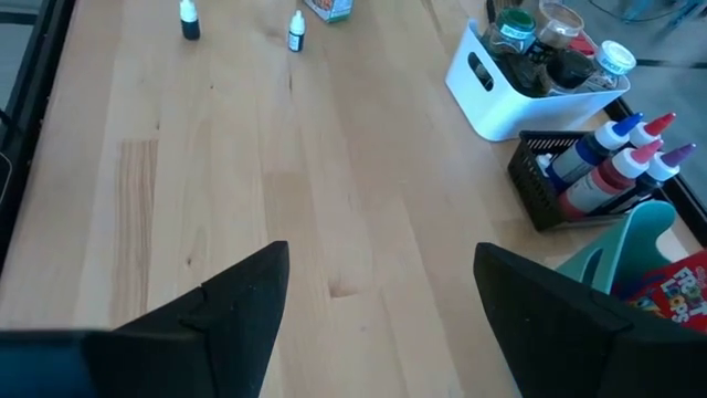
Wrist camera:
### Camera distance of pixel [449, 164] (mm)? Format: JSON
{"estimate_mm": 418}

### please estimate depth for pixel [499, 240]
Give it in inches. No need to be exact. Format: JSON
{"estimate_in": 15}

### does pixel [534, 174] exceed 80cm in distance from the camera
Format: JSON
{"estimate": false}

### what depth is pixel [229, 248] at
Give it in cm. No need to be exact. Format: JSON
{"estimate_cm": 31}

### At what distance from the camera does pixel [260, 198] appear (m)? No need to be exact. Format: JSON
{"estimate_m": 0.34}

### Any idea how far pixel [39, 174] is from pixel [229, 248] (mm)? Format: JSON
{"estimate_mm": 173}

